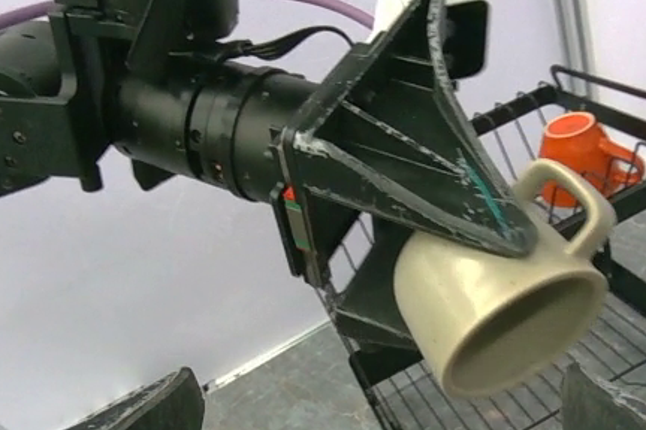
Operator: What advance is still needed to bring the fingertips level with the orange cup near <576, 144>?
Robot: 31.7 cm
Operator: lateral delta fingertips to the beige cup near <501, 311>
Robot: right: 4.0 cm
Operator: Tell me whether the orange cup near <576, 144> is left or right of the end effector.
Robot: right
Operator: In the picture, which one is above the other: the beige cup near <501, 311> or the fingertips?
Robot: the beige cup near <501, 311>
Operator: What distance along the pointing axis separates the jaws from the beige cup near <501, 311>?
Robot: 5.4 cm
